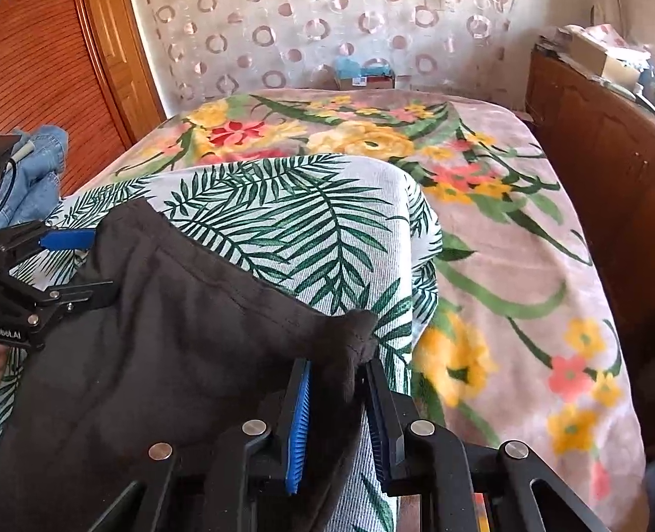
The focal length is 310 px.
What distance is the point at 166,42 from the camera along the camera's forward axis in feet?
5.18

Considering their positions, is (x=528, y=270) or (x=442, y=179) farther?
(x=442, y=179)

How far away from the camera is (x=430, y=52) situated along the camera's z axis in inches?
56.98

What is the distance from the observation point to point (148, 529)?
0.04 metres

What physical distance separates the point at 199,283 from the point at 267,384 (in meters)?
0.09

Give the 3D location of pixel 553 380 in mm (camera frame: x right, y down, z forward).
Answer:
(338, 161, 377)

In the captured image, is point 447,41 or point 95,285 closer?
point 95,285

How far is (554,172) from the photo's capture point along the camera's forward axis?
0.74m

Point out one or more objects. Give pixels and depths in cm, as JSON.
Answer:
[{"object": "dark pants", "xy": [148, 360], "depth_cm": 16.2}]

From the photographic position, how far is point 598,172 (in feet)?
3.10

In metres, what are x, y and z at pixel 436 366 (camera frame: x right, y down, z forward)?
(0.154, 0.140, 0.425)

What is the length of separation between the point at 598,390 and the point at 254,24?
2148 millimetres

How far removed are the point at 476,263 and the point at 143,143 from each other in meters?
1.20

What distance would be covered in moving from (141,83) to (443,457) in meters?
2.52

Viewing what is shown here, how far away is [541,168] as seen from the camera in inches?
29.47

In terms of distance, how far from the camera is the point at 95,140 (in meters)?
0.94

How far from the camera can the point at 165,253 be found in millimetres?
212
